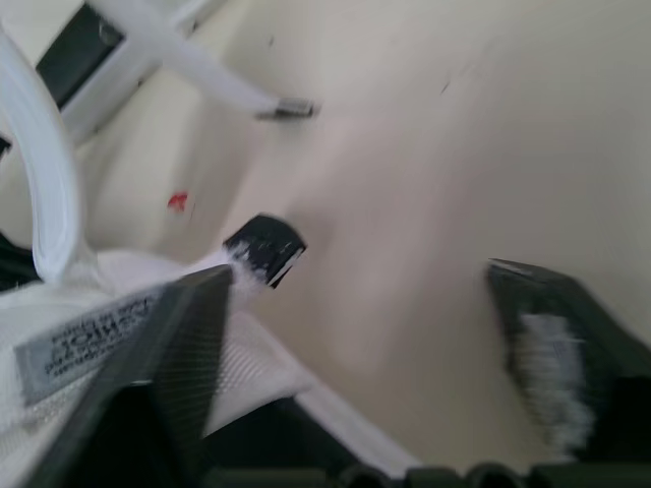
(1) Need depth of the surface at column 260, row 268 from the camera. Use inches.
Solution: 4.4
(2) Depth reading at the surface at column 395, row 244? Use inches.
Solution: 4.6
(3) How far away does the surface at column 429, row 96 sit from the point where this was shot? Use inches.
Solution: 5.1
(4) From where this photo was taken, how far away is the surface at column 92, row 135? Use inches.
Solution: 10.2
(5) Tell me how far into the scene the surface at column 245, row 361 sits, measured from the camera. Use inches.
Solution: 3.9
